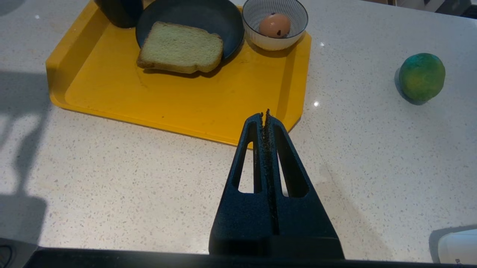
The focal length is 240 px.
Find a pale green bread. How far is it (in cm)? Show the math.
Pixel: (181, 49)
Edges: (144, 43), (222, 55)
Size in pixels = sqrt((222 - 144)^2 + (55 - 43)^2) = 79 px
True size: about 13.6 cm
Distance = focal length * true size / size in pixels = 240 * 13.6 / 79 = 41.3 cm
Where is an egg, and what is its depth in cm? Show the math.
Pixel: (274, 28)
Edges: (260, 23), (290, 27)
Size in pixels = sqrt((290 - 260)^2 + (27 - 23)^2) = 30 px
True size: about 5.4 cm
Distance = focal length * true size / size in pixels = 240 * 5.4 / 30 = 43.2 cm
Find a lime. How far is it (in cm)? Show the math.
Pixel: (423, 70)
Edges: (417, 100), (425, 52)
Size in pixels = sqrt((425 - 417)^2 + (100 - 52)^2) = 49 px
True size: about 7.9 cm
Distance = focal length * true size / size in pixels = 240 * 7.9 / 49 = 38.7 cm
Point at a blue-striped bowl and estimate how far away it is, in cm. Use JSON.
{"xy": [257, 11], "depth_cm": 43.5}
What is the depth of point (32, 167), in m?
0.35
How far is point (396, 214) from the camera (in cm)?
34.0
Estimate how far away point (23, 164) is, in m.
0.35
